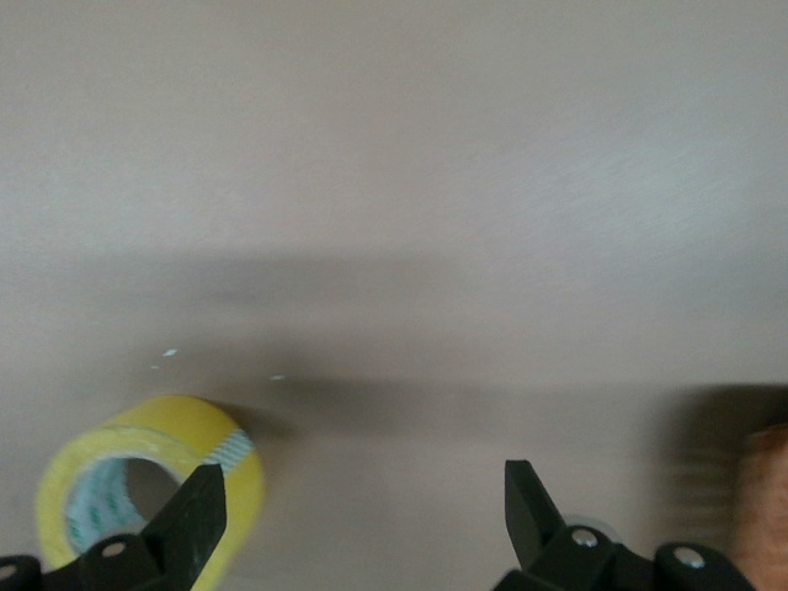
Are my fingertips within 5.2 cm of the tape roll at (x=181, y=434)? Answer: no
